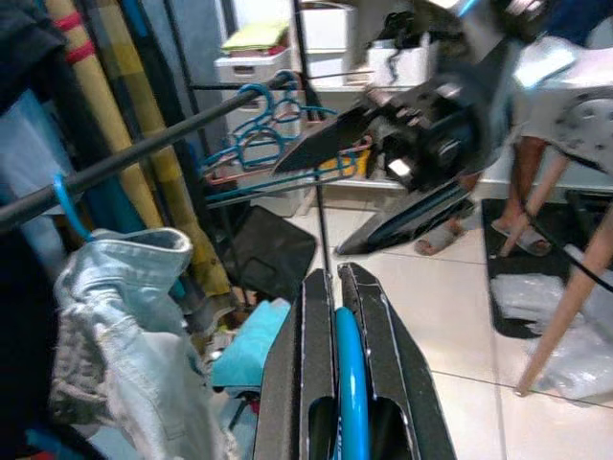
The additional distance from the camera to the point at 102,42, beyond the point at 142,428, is 125 millimetres.
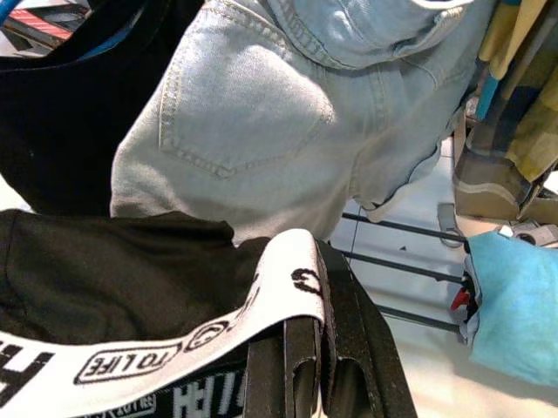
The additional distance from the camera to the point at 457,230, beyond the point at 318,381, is 846 millimetres.
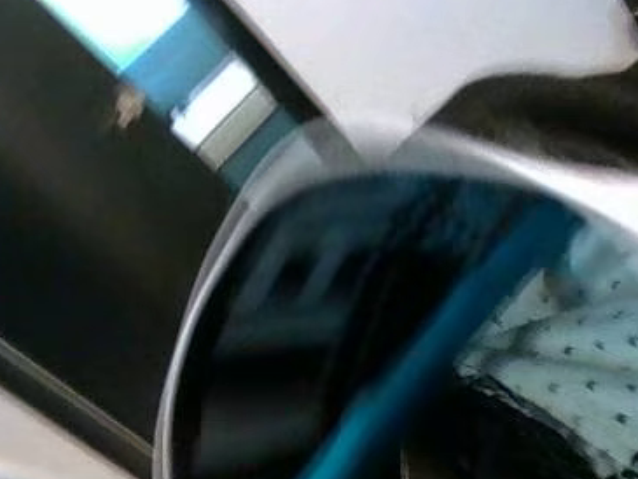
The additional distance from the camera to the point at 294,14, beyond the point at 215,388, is 1205 millimetres.
